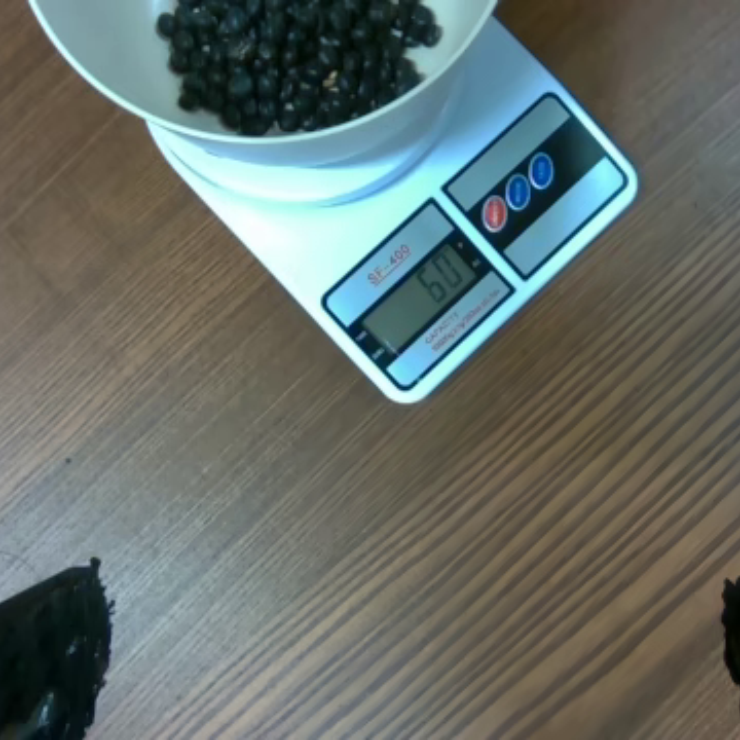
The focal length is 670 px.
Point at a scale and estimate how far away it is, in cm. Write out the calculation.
Pixel: (416, 237)
Edges: (273, 276), (522, 45)
Apparent span = sqrt((522 - 273)^2 + (276 - 45)^2) = 340 px
Physical span ≈ 15.1 cm
Distance from the camera = focal length * physical span / apparent span = 670 * 15.1 / 340 = 29.8 cm
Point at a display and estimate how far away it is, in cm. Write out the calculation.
Pixel: (442, 278)
Edges: (377, 338), (464, 259)
Apparent span = sqrt((464 - 377)^2 + (338 - 259)^2) = 118 px
Physical span ≈ 5.1 cm
Distance from the camera = focal length * physical span / apparent span = 670 * 5.1 / 118 = 29.0 cm
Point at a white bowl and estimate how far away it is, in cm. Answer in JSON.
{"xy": [105, 38], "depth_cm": 24.5}
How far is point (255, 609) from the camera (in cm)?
30.1
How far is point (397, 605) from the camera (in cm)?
30.3
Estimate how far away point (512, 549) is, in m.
0.306
